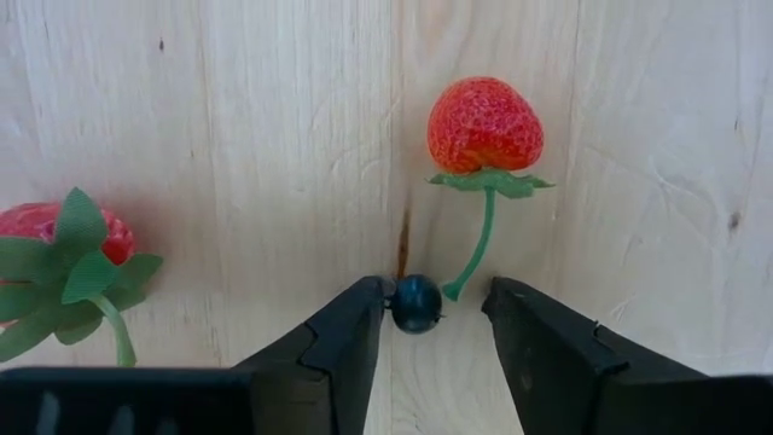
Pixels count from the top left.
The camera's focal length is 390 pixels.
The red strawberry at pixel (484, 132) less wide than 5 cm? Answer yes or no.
Yes.

